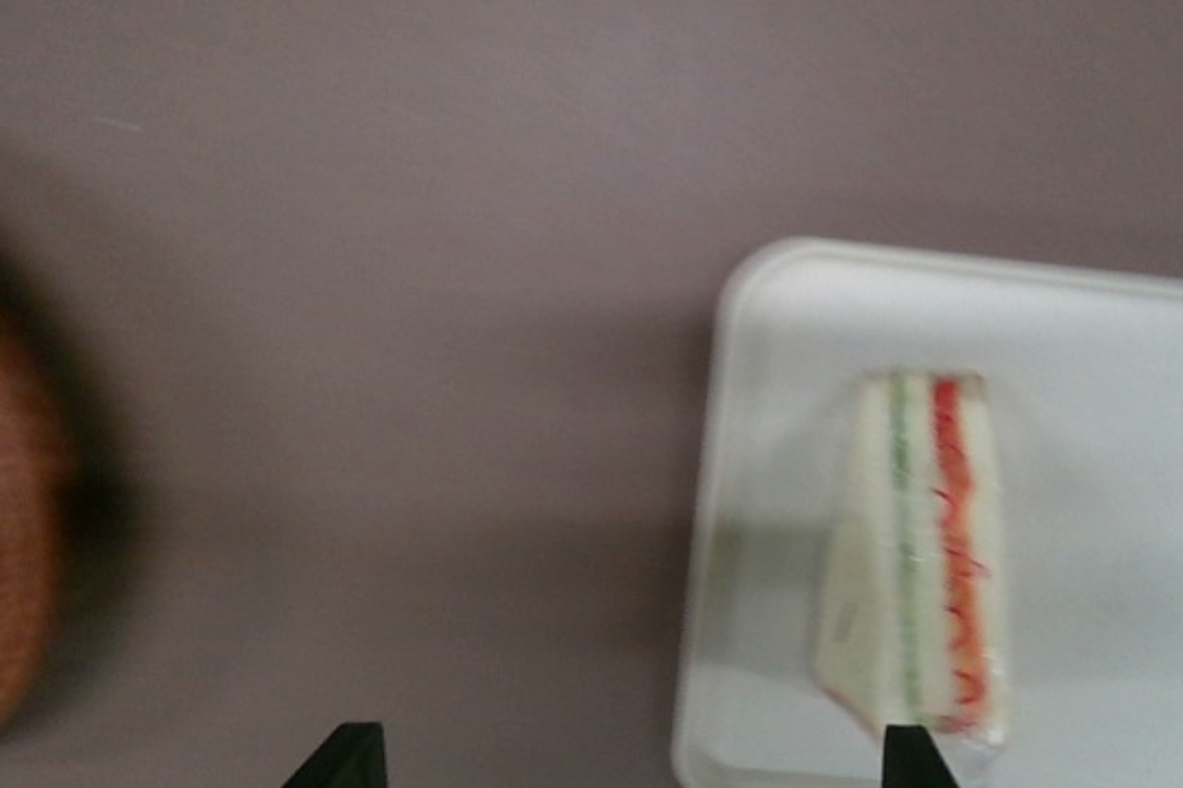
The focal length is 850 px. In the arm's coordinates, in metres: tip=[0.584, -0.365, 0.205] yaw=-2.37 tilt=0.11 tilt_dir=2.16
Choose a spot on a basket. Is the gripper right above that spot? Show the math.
Basket: pixel (25, 518)
Where the gripper would land: (682, 455)
Error right in the image: about -0.245 m
Error up in the image: about -0.007 m
Image right, in the arm's axes = (cos(yaw), sin(yaw)) = (cos(-2.37), sin(-2.37)) = (-0.717, -0.697)
Image up, in the arm's axes = (-sin(yaw), cos(yaw)) = (0.697, -0.717)
Move = error right * image right + error up * image up = -0.245 * (-0.717, -0.697) + (-0.007) * (0.697, -0.717) = (0.171, 0.176) m
Target = tip + move = (0.584, -0.365) + (0.171, 0.176) = (0.755, -0.189) m
Distance to move = sqrt(0.171^2 + 0.176^2) = 0.245 m
Lined up (within 0.02 m)? 0.245 >= 0.02, so no
